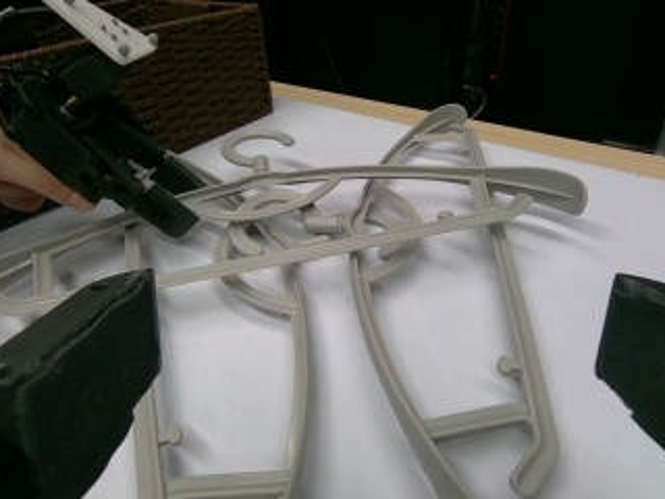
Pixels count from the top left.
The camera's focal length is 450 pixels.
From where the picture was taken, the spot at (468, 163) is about 40.8 centimeters away.
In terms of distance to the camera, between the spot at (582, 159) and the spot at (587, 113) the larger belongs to the spot at (587, 113).
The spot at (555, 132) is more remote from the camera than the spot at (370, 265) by 123.3 centimeters.
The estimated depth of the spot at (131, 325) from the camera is 7.9 centimeters.
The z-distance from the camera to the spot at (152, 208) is 30.5 centimeters.
